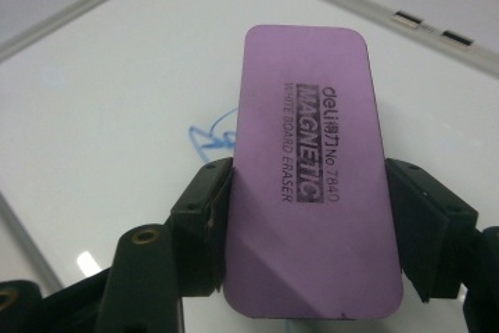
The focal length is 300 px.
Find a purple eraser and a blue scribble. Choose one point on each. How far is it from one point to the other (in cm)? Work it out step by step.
Purple eraser: at (312, 260), depth ≈ 7.6 cm
Blue scribble: at (218, 140), depth ≈ 16.8 cm
Offset in the image plane ≈ 5.6 cm
Depth offset = 16.8 - 7.6 = 9.2 cm
Straight-line distance = √(offset in the image plane² + depth offset²) = √(5.6² + 9.2²) = 10.8 cm
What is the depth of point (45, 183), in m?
0.16
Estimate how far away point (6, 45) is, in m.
0.23
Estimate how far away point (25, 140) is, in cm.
17.9
